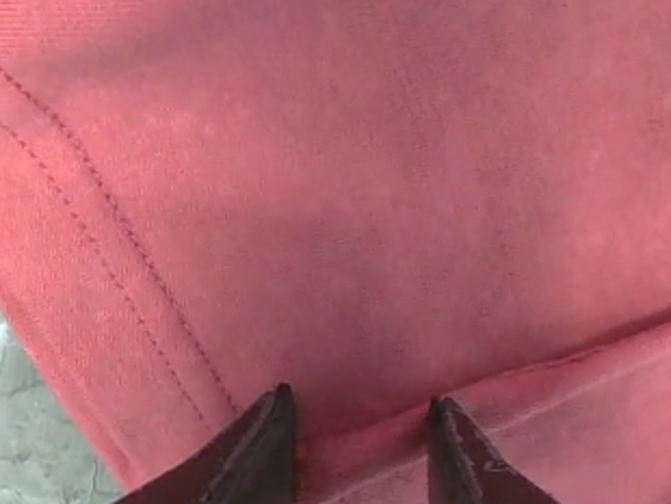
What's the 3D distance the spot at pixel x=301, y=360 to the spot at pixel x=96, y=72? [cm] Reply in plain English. Between the spot at pixel x=301, y=360 and the spot at pixel x=96, y=72, the distance is 5.9 cm.
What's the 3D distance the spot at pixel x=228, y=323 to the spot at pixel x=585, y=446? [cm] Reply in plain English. Between the spot at pixel x=228, y=323 and the spot at pixel x=585, y=446, the distance is 7.4 cm.
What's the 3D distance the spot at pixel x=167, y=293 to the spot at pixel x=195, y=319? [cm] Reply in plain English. Between the spot at pixel x=167, y=293 and the spot at pixel x=195, y=319, the distance is 0.7 cm.
